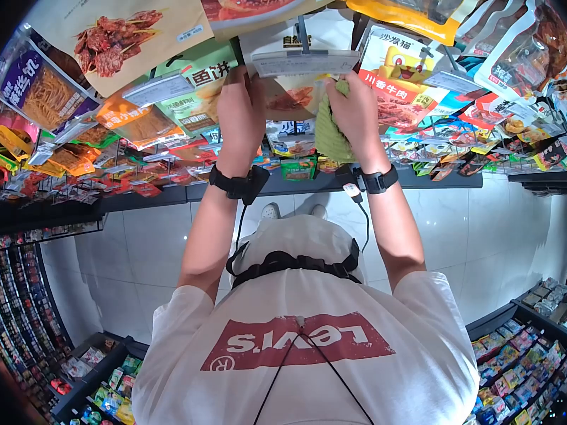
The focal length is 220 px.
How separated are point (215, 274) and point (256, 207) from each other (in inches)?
46.39

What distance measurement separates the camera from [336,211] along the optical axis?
1.59m

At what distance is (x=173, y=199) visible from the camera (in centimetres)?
153.0

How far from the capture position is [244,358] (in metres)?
0.20

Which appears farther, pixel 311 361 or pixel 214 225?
pixel 214 225

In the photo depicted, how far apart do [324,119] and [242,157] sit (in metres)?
0.16

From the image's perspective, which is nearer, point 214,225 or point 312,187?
point 214,225

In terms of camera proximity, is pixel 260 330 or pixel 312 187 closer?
pixel 260 330

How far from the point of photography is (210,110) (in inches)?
14.01

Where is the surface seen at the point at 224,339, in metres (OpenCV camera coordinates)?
(-0.075, 0.155, 0.229)

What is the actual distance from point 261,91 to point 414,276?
0.39 meters

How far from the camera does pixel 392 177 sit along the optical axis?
0.31 metres

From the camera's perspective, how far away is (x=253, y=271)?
44.3cm

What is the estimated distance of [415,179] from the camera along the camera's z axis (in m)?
1.33

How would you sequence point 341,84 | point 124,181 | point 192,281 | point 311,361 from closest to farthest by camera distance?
point 311,361 < point 341,84 < point 192,281 < point 124,181

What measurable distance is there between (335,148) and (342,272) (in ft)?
0.81

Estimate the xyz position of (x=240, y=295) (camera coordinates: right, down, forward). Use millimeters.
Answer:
(-70, 133, 327)

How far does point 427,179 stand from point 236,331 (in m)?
1.56

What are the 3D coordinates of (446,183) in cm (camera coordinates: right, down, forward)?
(116.4, -21.8, 122.9)

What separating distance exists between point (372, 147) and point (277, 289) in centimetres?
26.5

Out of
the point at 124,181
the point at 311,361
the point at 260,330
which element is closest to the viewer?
the point at 311,361

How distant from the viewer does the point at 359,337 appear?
0.21m

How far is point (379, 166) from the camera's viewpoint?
1.024 feet
